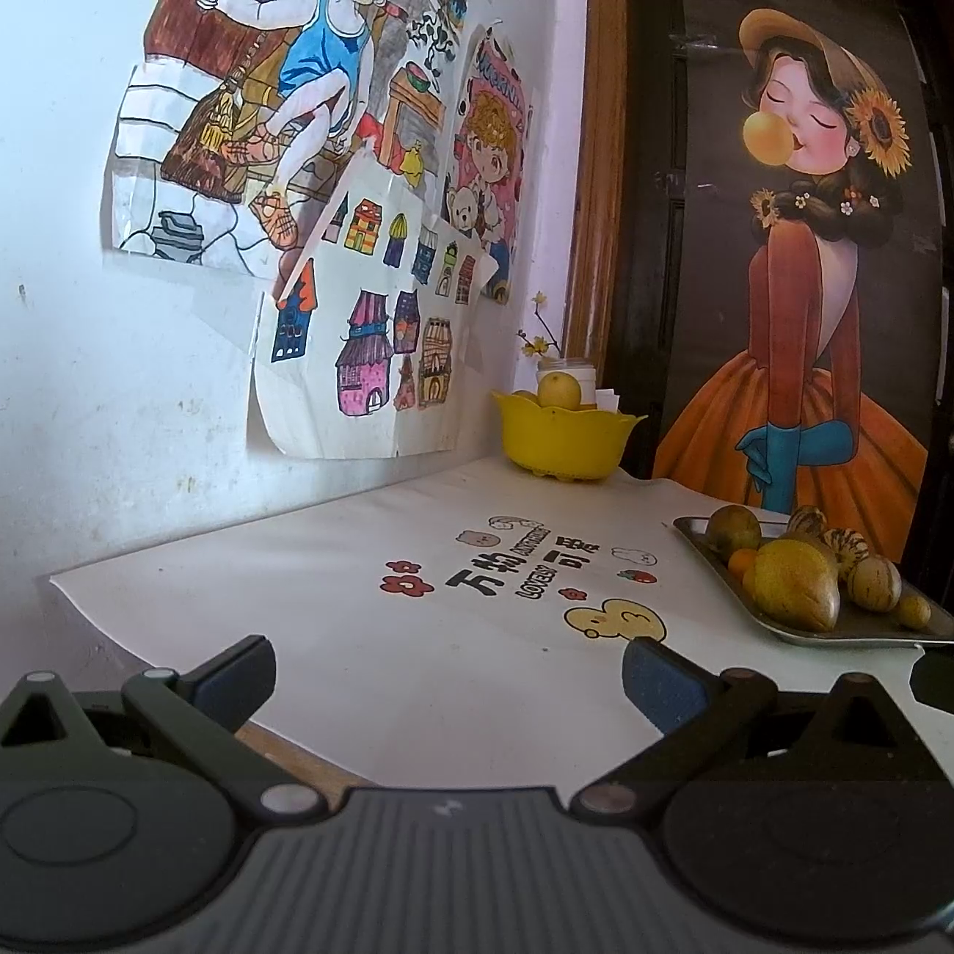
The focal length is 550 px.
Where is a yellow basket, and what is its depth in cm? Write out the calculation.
Location: (552, 442)
Edges: (502, 430), (623, 452)
Span in pixels = sqrt((623 - 502)^2 + (452 - 430)^2) = 123 px
Real span: about 16.9 cm
Depth = focal length * real span / span in pixels = 550 * 16.9 / 123 = 75.6 cm
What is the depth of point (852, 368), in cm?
82.7
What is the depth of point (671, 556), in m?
0.45
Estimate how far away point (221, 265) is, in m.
0.30
